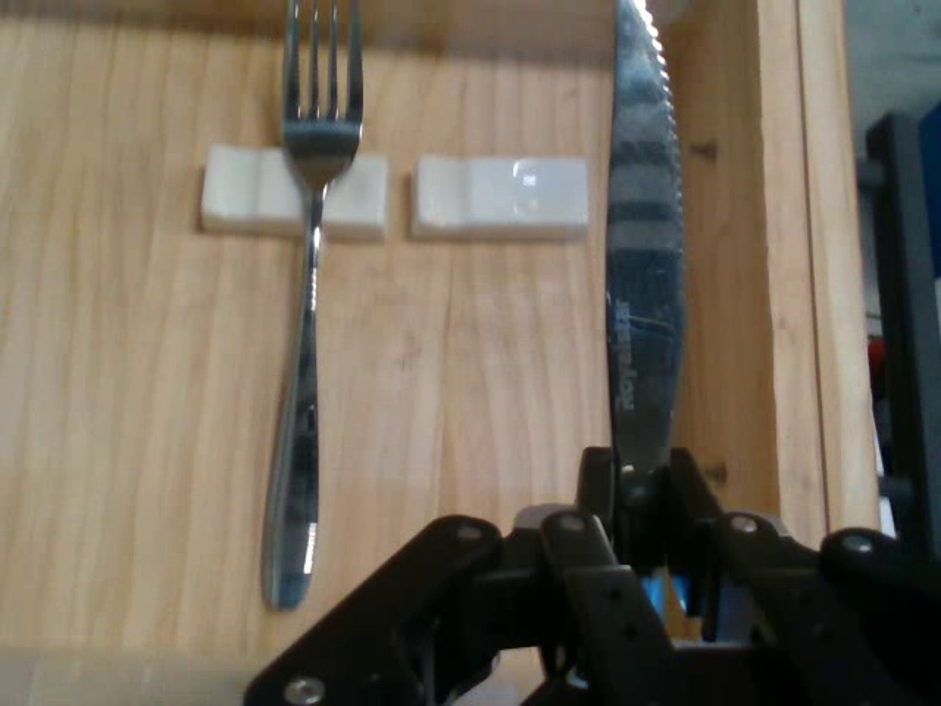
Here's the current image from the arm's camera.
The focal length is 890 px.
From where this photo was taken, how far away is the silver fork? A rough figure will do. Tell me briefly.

Roughly 14 inches.

